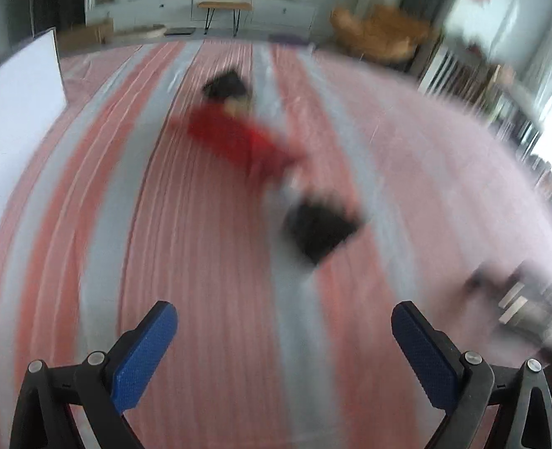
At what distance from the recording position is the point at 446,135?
306 millimetres

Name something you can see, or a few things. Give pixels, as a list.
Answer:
- red snack bag [242, 141]

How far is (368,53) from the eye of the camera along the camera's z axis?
1392 millimetres

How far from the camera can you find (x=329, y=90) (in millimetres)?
288

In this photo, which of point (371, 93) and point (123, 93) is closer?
point (123, 93)

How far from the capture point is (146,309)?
11.9cm

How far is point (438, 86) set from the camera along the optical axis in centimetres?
160.8

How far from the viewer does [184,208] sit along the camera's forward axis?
15.7cm

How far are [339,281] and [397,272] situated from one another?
0.045 metres

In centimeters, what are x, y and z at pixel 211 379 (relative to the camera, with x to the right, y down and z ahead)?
(-3.2, 7.5, 10.6)

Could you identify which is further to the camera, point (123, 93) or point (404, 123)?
point (404, 123)

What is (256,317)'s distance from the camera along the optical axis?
0.420 ft

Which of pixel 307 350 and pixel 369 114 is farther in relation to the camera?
pixel 369 114

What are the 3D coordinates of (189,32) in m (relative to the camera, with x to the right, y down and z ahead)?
(-0.792, -1.741, 1.741)

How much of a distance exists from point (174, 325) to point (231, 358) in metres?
0.032

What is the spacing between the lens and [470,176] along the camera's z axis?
256mm

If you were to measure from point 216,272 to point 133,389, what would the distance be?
0.082 m

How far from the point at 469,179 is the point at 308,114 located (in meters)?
0.217
